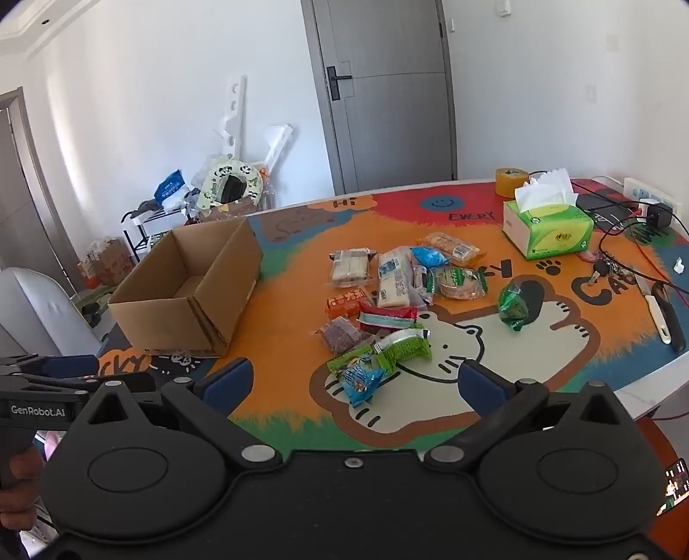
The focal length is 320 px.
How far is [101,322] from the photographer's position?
5.677 ft

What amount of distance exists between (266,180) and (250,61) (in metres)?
0.799

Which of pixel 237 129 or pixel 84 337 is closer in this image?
pixel 84 337

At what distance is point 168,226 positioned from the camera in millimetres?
2029

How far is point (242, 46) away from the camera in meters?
1.496

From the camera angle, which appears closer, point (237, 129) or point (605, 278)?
point (605, 278)

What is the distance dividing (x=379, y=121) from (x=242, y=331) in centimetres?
184.9

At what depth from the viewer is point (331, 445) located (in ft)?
0.867

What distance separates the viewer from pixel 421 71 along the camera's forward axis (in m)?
1.670

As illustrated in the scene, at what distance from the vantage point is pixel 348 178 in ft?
6.799

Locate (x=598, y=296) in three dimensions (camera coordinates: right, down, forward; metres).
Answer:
(0.335, 0.015, 0.350)

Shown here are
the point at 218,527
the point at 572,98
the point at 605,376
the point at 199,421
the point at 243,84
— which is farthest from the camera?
the point at 243,84

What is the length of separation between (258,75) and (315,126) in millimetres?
508

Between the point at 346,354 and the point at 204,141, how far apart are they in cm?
207.0

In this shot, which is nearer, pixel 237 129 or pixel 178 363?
pixel 178 363

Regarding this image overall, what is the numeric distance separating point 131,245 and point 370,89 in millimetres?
2022

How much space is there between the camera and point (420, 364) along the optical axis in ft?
1.066

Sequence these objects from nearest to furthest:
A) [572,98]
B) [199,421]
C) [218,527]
1. [218,527]
2. [199,421]
3. [572,98]

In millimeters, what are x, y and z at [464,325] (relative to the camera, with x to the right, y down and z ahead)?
(128, 47, 359)

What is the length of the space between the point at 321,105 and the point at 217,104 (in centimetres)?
67.3

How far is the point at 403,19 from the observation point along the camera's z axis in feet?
4.788

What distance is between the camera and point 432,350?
338mm

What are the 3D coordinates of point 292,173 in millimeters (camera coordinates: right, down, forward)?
(-411, -739, 2020)
